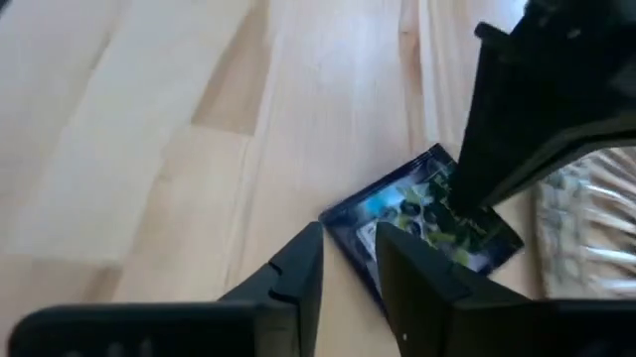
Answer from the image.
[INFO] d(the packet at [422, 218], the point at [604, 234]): 11 centimeters
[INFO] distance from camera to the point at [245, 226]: 13 centimeters
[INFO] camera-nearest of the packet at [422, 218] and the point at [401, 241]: The point at [401, 241]
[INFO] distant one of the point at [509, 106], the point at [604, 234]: The point at [604, 234]
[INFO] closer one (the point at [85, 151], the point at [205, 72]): The point at [85, 151]
